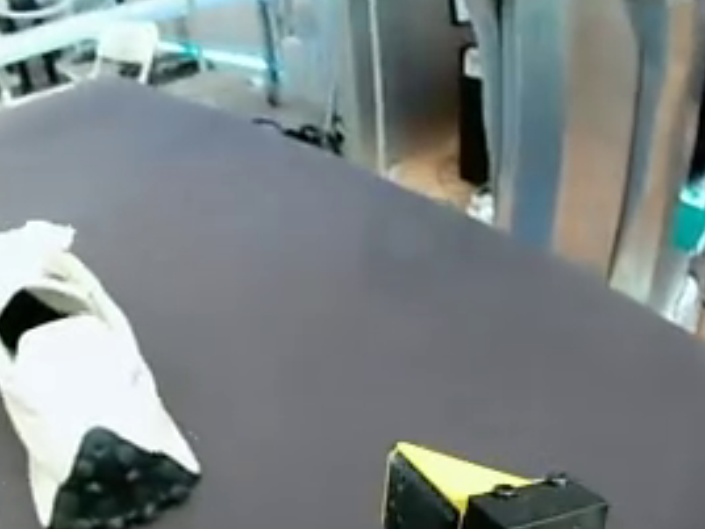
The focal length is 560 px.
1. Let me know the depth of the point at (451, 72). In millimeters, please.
It's about 2282 mm away.
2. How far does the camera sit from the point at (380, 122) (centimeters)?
The depth is 218.4 cm.
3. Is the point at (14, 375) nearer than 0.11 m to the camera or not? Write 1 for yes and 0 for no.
0
